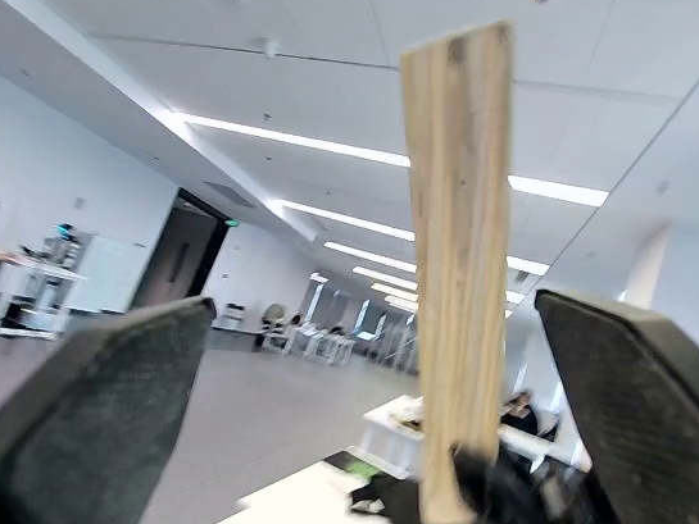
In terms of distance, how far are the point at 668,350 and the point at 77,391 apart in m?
0.086

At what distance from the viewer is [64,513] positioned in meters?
0.050

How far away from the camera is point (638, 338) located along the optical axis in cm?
6.1

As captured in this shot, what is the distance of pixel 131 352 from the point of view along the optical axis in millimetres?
63

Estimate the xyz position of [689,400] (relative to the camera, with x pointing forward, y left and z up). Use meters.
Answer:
(0.050, -0.046, -0.019)

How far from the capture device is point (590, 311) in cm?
7.3

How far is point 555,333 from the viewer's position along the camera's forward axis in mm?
85

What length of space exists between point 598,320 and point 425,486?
195mm

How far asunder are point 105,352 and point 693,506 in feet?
0.281

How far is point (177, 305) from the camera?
0.260 ft

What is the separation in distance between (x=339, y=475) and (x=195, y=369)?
1130mm

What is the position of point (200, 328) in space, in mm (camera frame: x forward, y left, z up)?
(84, 32, -15)

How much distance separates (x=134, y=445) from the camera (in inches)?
2.38

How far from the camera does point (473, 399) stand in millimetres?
214

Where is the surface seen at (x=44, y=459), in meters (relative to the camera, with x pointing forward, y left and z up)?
(0.046, 0.037, -0.024)

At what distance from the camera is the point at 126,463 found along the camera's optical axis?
0.194ft
